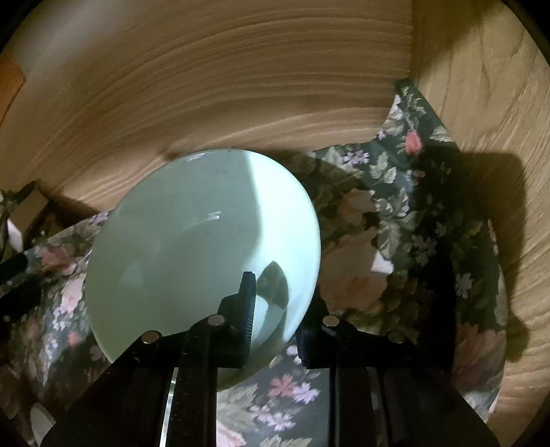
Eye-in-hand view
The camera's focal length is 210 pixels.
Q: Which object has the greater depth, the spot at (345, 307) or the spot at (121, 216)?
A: the spot at (121, 216)
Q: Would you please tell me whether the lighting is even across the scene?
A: No, the lighting is uneven, with bright highlights and distinct shadows.
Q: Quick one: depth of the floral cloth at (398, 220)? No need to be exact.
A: 138 millimetres
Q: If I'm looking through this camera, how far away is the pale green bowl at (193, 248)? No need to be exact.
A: 156 millimetres
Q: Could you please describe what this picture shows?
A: A pale green bowl rests tilted on a dark floral fabric against a wood-grained surface, with black gripper fingers reaching in from the bottom of the view.
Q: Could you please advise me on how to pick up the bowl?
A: Grip it gently but securely by the rim, as its smooth surface could slip.
